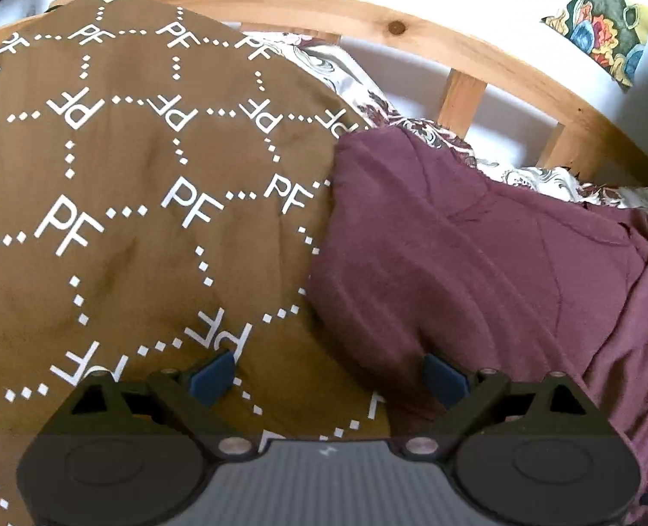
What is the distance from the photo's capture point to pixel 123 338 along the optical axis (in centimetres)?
12.4

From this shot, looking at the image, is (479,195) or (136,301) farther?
(479,195)

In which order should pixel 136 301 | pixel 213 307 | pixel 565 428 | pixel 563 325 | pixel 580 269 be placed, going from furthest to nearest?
pixel 580 269 > pixel 563 325 > pixel 213 307 > pixel 136 301 > pixel 565 428

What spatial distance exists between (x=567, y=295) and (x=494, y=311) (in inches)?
3.26

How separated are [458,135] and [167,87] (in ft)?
1.133

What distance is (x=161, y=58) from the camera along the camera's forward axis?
0.565 ft

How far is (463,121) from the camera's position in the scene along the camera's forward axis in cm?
35.5

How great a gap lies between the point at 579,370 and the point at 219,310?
0.825ft

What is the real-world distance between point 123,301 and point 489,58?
0.431 meters

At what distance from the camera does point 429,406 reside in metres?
0.143

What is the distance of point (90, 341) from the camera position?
11.3cm

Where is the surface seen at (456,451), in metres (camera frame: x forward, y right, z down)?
(0.053, 0.027, 0.038)

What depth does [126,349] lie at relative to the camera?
12.2 cm

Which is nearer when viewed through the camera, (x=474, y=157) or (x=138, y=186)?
(x=138, y=186)

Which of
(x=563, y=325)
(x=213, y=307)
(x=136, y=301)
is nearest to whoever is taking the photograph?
(x=136, y=301)

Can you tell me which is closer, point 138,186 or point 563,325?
point 138,186

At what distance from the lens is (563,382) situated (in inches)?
2.93

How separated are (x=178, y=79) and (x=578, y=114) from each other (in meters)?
0.488

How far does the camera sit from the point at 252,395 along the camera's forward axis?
0.141 m

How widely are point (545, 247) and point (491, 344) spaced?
0.353ft

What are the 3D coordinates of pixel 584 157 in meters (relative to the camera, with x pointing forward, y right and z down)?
(0.352, 0.402, -0.170)

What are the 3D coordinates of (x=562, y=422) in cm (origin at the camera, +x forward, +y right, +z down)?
(5.4, 5.7, 3.8)

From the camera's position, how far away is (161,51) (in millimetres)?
172
